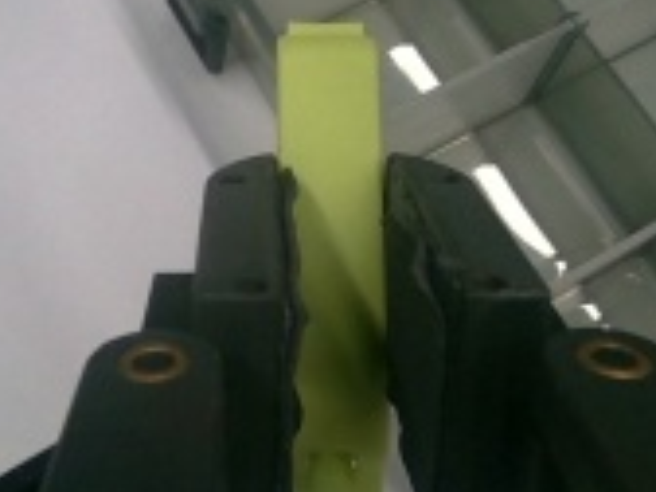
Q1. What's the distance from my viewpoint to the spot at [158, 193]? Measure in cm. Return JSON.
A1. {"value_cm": 22.1}

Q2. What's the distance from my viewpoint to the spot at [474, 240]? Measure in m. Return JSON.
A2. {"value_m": 0.079}

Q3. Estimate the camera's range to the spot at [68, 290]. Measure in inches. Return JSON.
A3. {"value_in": 8.3}

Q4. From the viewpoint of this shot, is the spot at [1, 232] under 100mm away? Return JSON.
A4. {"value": false}

